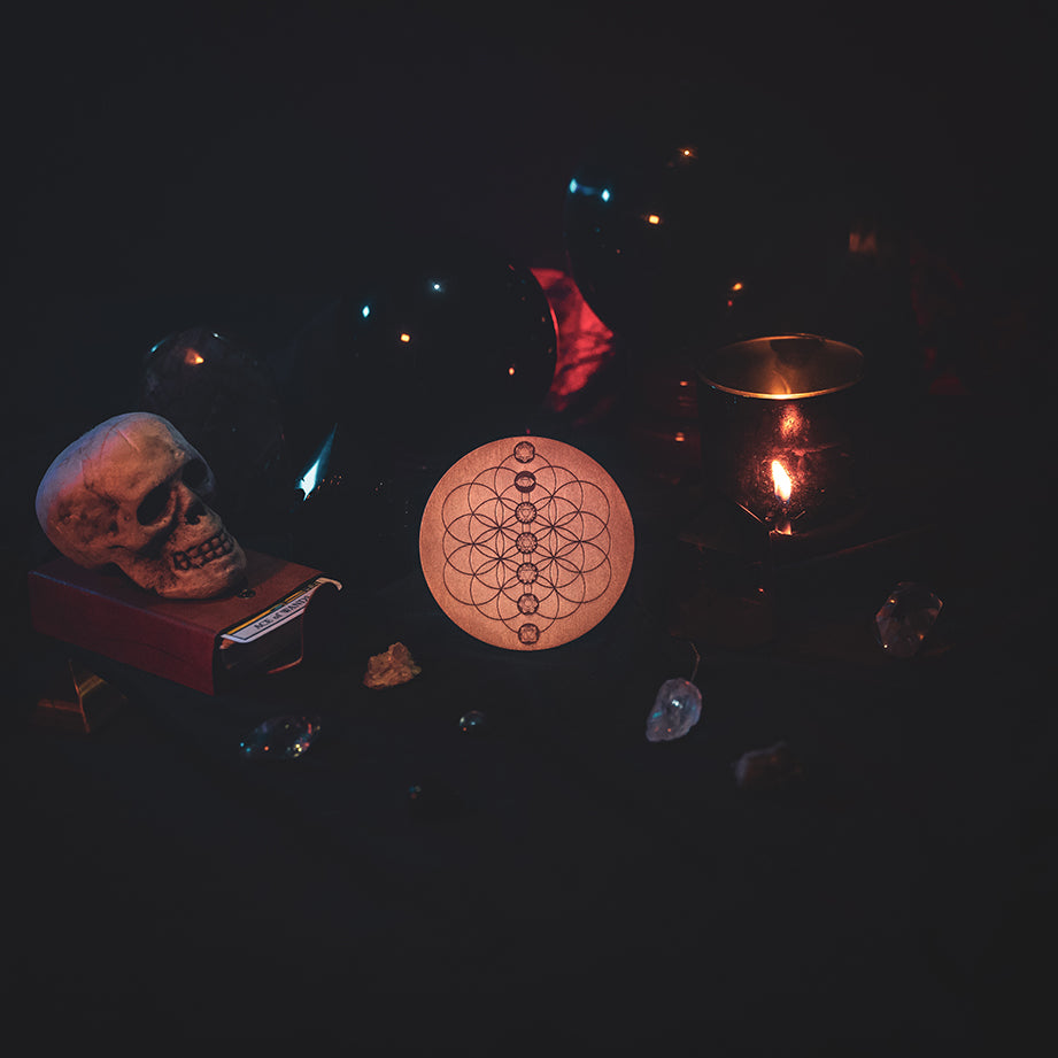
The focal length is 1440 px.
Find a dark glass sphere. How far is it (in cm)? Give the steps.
Position in the image: (709, 219)
Edges: (564, 236), (854, 199)
Size in pixels = sqrt((854 - 564)^2 + (236 - 199)^2) = 292 px
Physical size: about 14.8 cm
Distance = focal length * physical size / size in pixels = 1440 * 14.8 / 292 = 73.0 cm
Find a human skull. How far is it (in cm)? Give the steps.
Position in the image: (140, 508)
Edges: (62, 450), (239, 581)
Size in pixels = sqrt((239 - 62)^2 + (581 - 450)^2) = 220 px
Physical size: about 10.2 cm
Distance = focal length * physical size / size in pixels = 1440 * 10.2 / 220 = 66.8 cm
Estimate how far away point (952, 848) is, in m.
0.57
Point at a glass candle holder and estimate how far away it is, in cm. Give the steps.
Position in the image: (782, 429)
Edges: (764, 339), (805, 534)
Size in pixels = sqrt((805 - 764)^2 + (534 - 339)^2) = 199 px
Physical size: about 9.6 cm
Distance = focal length * physical size / size in pixels = 1440 * 9.6 / 199 = 69.5 cm
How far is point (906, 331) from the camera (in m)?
0.81
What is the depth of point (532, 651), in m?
0.68
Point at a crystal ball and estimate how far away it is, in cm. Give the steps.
Position in the image: (422, 352)
Edges: (284, 400), (550, 308)
Size in pixels = sqrt((550 - 284)^2 + (400 - 308)^2) = 281 px
Physical size: about 14.5 cm
Distance = focal length * physical size / size in pixels = 1440 * 14.5 / 281 = 74.3 cm
